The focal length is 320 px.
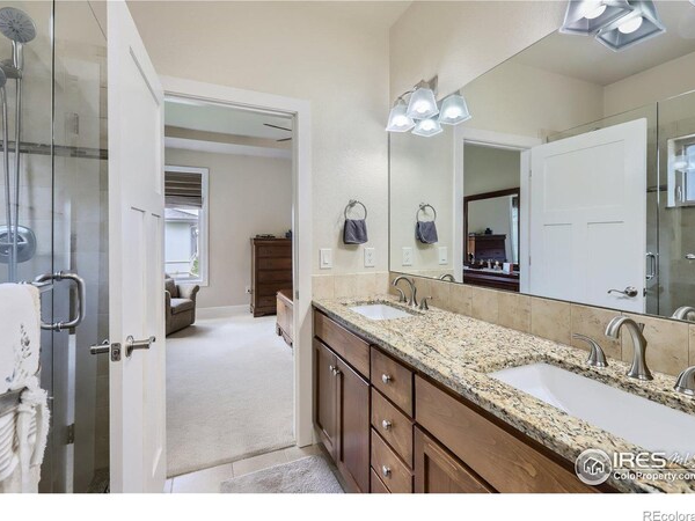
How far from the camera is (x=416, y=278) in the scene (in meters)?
2.08

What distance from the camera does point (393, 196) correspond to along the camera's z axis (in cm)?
224

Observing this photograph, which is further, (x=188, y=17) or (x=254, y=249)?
(x=254, y=249)

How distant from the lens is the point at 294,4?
196 cm

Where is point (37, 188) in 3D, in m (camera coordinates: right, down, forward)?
(-1.29, -0.30, 1.31)

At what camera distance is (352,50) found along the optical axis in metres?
2.15

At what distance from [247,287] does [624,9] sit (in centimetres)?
558

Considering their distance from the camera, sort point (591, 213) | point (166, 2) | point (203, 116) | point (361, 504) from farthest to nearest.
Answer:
point (203, 116) → point (166, 2) → point (591, 213) → point (361, 504)

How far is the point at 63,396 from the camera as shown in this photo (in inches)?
52.6

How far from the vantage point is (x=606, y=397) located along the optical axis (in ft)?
2.88

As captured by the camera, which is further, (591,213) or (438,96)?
(438,96)

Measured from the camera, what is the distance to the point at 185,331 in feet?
14.6

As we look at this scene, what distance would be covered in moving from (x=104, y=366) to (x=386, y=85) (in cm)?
239

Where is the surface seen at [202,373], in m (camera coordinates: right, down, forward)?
(-1.41, 1.10, 3.06)

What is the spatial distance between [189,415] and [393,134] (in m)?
2.52

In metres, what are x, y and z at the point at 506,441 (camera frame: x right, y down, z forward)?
(0.36, 0.41, 0.71)

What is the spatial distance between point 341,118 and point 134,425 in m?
1.97

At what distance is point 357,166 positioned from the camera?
7.06 ft

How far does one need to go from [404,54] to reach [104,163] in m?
1.89

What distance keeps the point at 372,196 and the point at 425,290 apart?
74cm

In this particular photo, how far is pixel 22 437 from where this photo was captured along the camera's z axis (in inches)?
28.0

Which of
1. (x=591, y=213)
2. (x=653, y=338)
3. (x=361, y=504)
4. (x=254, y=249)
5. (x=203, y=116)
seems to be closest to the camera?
(x=361, y=504)
